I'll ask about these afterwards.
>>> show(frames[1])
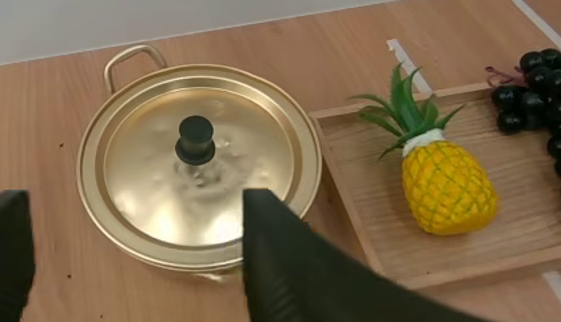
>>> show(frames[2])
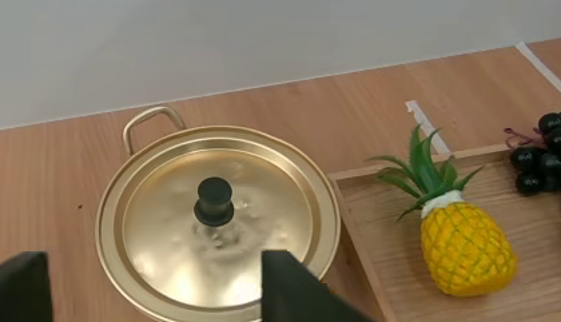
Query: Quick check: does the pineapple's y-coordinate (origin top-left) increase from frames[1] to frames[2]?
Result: yes
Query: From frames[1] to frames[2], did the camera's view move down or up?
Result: up
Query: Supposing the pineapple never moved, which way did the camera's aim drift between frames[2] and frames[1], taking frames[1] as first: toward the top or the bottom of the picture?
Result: the top
